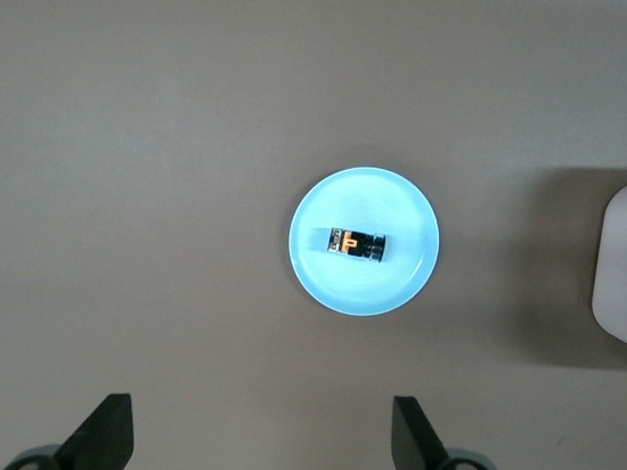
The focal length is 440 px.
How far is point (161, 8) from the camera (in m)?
0.543
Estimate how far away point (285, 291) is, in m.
0.584
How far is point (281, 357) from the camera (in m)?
0.596
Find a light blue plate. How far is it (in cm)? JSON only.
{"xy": [368, 200], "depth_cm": 55.8}
